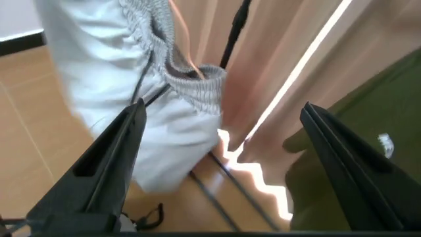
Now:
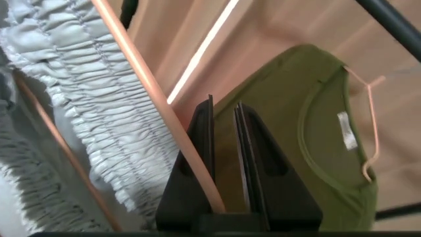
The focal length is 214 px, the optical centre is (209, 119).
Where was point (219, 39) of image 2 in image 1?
[328, 41]
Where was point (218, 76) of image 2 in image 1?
[326, 80]
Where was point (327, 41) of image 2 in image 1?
out of view
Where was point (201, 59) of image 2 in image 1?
[306, 64]
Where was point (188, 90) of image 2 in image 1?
[290, 97]
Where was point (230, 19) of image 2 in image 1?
[343, 17]
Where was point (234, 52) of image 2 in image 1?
[347, 52]
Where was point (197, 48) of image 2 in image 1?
[301, 53]
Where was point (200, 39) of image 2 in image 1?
[305, 44]
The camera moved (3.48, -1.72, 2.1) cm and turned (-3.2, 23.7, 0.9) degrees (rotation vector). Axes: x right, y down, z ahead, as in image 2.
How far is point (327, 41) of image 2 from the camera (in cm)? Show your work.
In image 1: out of view, so can't triangulate
Estimated depth ≈ 49.0 cm
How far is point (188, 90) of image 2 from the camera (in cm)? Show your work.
In image 1: (290, 97)
Lens distortion: small
Without the rotation = (290, 97) rotated by (3.2, -23.7, -0.9) degrees = (198, 86)
Disparity in x = 198 − 188 = 10 px
Pixels from centre = 198 − 209 = -11 px
Depth = (focal length × move right − pixels from centre × move ahead) / disparity = (214 × 3.48 − (-11) × 2.1) / 10 = (744.72 − (-23.1)) / 10 = 767.82 / 10 = 76.8 cm
